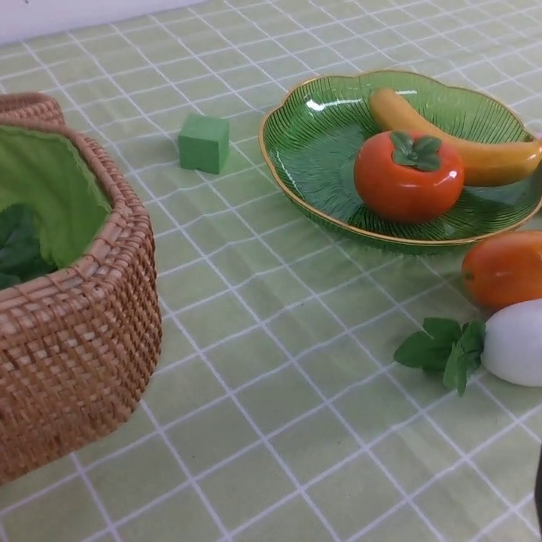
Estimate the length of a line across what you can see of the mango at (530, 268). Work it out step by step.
True size ≈ 4.7 cm
Endpoints: (523, 231), (537, 298)
Size in the image = √((537 - 523)² + (298 - 231)²) = 68 px
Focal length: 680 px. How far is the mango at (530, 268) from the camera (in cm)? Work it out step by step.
Distance from the camera = focal length · true size / size in the image = 680 · 4.7 / 68 = 47.0 cm
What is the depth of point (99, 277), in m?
0.318
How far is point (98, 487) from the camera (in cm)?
36.8
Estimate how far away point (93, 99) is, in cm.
62.0
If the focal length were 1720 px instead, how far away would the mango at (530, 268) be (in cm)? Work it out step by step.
Distance from the camera = focal length · true size / size in the image = 1720 · 4.7 / 68 = 118.9 cm
